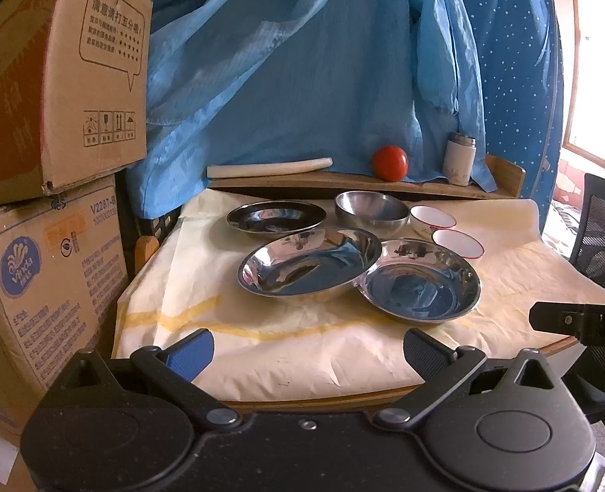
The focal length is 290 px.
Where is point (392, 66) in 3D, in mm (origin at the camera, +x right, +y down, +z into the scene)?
(162, -330, 450)

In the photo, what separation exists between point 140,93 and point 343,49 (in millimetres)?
386

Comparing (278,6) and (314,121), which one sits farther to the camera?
(314,121)

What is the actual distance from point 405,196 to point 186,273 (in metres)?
0.449

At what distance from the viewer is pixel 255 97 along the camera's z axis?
466 millimetres

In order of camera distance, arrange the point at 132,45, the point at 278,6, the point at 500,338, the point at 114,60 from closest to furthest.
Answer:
the point at 114,60, the point at 132,45, the point at 500,338, the point at 278,6

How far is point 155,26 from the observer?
245 mm

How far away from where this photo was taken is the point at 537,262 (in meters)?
0.420

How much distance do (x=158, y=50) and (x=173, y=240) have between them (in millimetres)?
246

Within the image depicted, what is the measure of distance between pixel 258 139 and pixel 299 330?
0.363 metres

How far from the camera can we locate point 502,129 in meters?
0.578

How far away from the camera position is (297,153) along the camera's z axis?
54.3 cm

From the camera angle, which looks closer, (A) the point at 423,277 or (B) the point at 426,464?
(B) the point at 426,464

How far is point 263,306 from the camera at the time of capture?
306mm

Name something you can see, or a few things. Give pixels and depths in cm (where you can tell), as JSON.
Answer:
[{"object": "tilted plate", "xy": [309, 261], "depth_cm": 38.6}, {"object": "darker small steel dish", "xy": [277, 217], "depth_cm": 50.3}, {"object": "deep round steel bowl", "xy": [371, 213]}, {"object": "pale rolling pin", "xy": [270, 168], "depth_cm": 50.0}, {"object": "flat plate", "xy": [422, 286], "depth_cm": 34.3}]

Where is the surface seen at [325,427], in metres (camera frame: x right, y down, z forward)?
(0.005, 0.038, 0.054)

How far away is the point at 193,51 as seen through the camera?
292mm

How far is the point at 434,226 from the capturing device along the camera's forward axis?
485 millimetres
